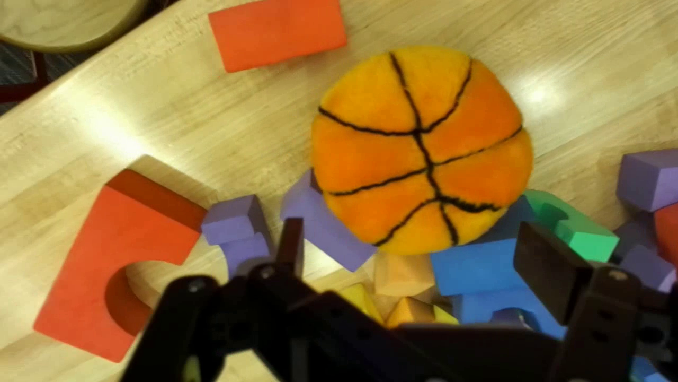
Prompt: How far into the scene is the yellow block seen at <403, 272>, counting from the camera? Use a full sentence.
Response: Relative to the camera, the yellow block seen at <403, 272> sits at a depth of 29.5 centimeters.

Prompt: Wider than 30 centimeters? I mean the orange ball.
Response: nope

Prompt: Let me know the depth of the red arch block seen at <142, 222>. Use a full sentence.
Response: Seen from the camera, the red arch block seen at <142, 222> lies at a depth of 28.1 centimeters.

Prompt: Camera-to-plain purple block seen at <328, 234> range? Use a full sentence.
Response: The plain purple block seen at <328, 234> appears at a camera distance of 28.8 centimeters.

